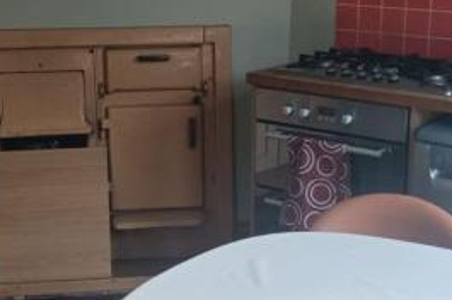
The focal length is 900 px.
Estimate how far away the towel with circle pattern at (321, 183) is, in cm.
312.7
